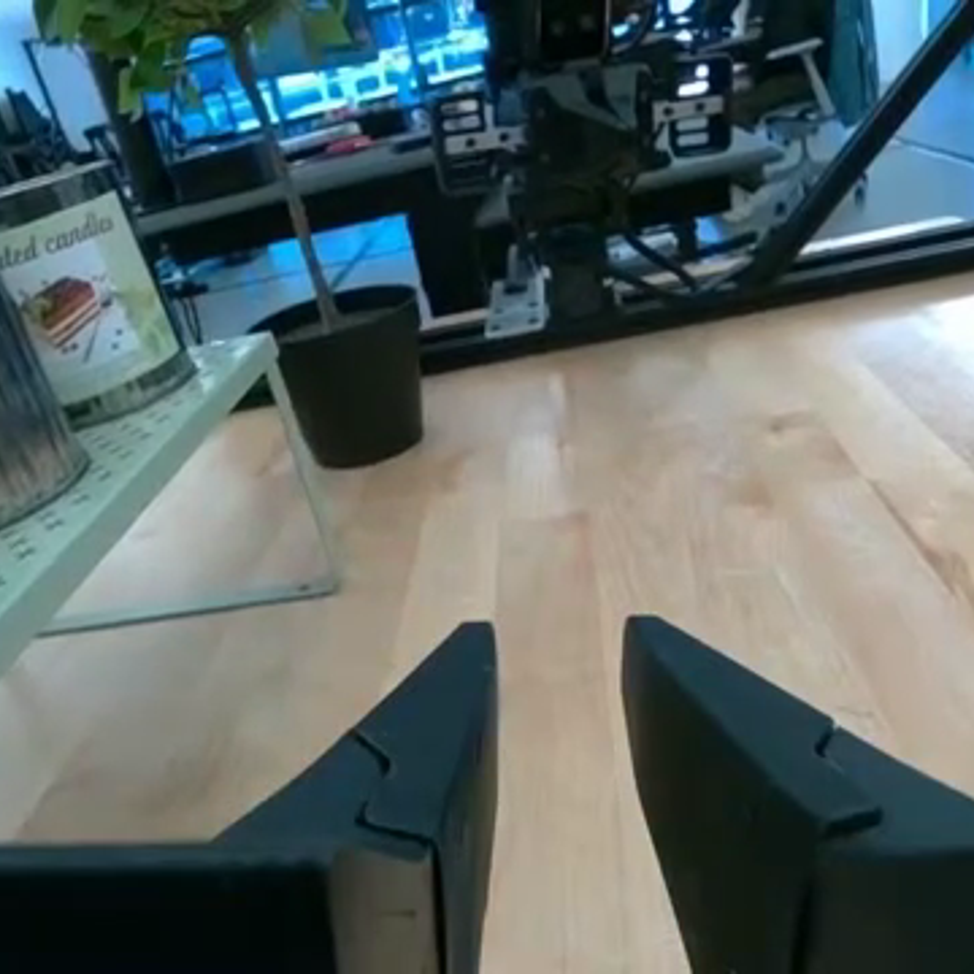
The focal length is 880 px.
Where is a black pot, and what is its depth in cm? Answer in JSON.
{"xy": [350, 369], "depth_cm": 55.6}
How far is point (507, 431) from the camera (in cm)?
59.9
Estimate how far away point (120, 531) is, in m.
0.268
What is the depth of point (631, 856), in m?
0.270
